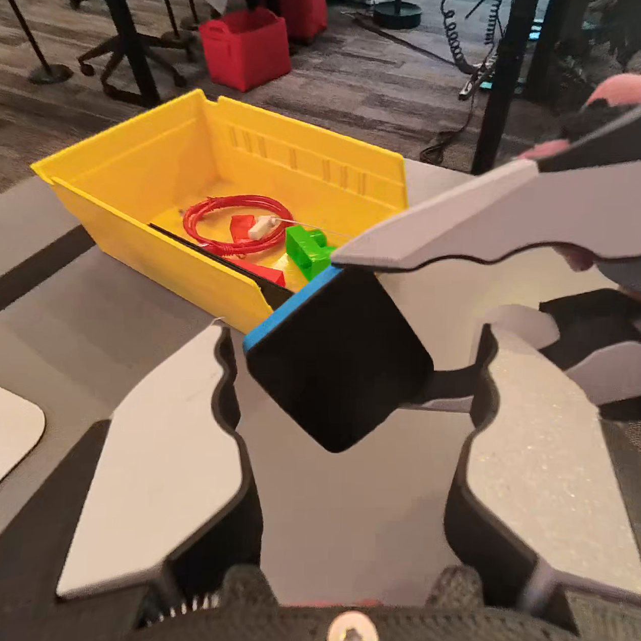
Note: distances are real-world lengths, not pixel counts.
Estimate the distance that separates pixel (x=200, y=453) and pixel (x=74, y=167).
Answer: 46.1 centimeters
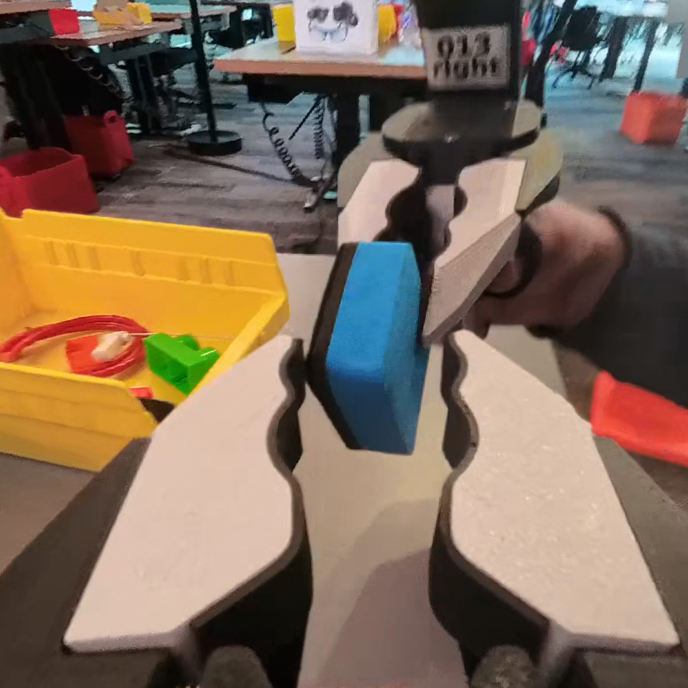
Estimate the distance that separates pixel (x=421, y=621) and pixel (x=280, y=579).
Answer: 24.3 centimeters
